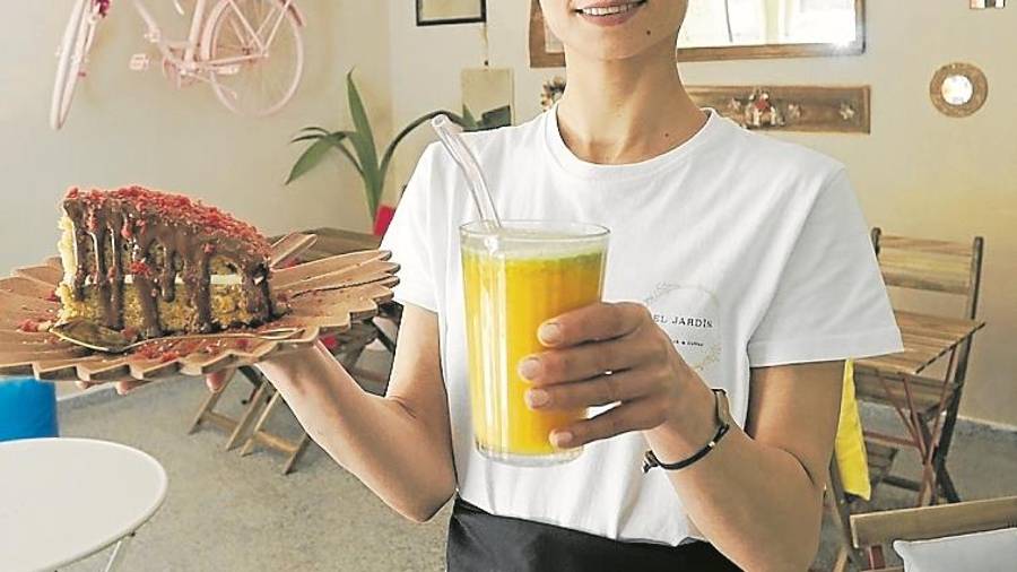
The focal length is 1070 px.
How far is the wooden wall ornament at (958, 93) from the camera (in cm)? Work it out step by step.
Opposite edges: (928, 89), (989, 89)
True size ≈ 20.5 cm
Size in the image = 989 − 928 = 61 px
Distance from the camera = focal length × true size / size in the image = 1070 × 20.5 / 61 = 359.6 cm
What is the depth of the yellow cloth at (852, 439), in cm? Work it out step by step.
Opposite edges: (845, 362), (863, 500)
True size ≈ 32.6 cm
Size in the image = √((863 − 845)² + (500 − 362)²) = 139 px
Distance from the camera = focal length × true size / size in the image = 1070 × 32.6 / 139 = 250.9 cm
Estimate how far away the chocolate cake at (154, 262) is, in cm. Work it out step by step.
Opposite edges: (60, 253), (270, 253)
True size ≈ 23.6 cm
Size in the image = 270 − 60 = 210 px
Distance from the camera = focal length × true size / size in the image = 1070 × 23.6 / 210 = 120.2 cm
